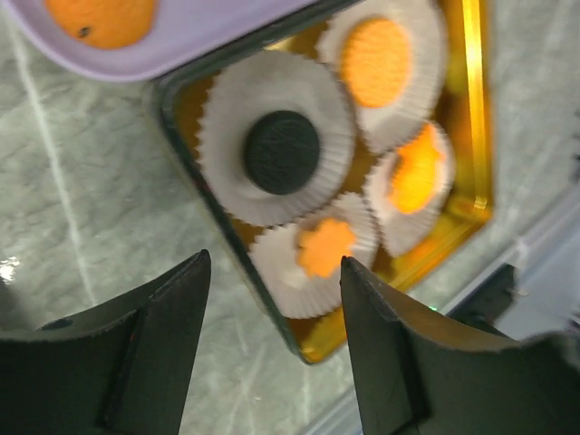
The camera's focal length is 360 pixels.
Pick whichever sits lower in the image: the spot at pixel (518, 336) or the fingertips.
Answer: the spot at pixel (518, 336)
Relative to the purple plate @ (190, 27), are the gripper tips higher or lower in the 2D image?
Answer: lower
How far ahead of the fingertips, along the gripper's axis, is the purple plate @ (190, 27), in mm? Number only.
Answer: 86
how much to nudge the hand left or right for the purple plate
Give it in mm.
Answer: 39 left
